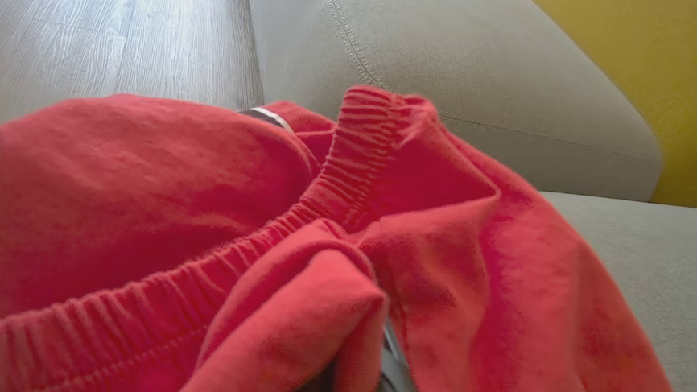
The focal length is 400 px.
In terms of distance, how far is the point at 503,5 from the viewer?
0.74m

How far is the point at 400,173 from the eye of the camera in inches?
4.82

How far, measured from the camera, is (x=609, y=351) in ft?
0.38

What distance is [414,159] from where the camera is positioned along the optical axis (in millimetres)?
123

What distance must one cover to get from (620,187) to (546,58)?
8.79 inches

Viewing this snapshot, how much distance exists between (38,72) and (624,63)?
1084 mm

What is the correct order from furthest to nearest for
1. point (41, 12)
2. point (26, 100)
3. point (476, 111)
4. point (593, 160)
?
1. point (41, 12)
2. point (26, 100)
3. point (593, 160)
4. point (476, 111)

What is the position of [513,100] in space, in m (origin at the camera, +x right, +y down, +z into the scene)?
(0.201, -0.115, 0.501)

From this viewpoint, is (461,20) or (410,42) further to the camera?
(461,20)

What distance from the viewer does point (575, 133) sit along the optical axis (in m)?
0.54

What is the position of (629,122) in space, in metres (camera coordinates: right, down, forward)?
(0.422, -0.109, 0.612)

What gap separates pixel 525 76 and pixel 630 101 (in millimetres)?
296

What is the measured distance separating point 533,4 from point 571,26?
8.9 cm

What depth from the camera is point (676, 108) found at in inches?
25.33

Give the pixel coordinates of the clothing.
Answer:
[151, 244]

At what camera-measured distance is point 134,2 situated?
1047 millimetres

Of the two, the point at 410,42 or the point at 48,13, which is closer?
the point at 410,42

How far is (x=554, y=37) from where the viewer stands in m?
0.73
